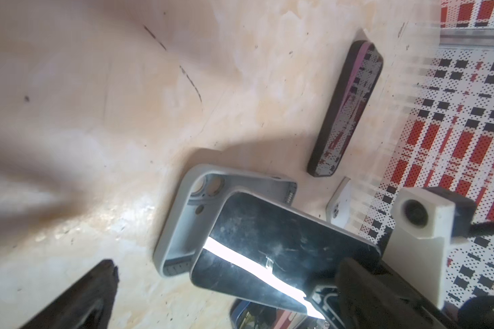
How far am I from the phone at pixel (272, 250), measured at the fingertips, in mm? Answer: 78 mm.
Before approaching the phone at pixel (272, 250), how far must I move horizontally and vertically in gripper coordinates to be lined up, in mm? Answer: 34 mm to the right and 48 mm down.
